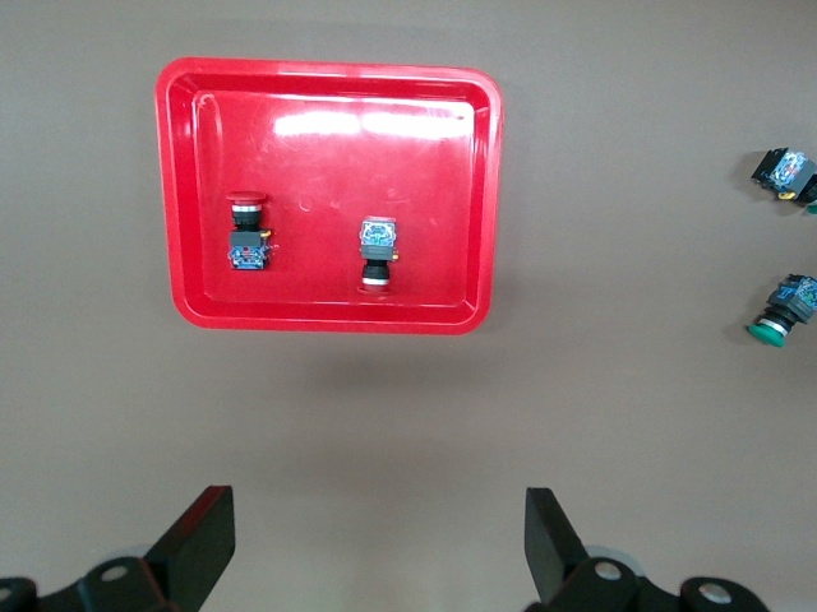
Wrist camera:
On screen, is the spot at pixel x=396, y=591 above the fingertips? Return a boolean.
False
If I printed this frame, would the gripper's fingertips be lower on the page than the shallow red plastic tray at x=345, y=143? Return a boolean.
True
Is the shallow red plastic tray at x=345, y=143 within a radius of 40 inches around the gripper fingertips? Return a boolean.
True
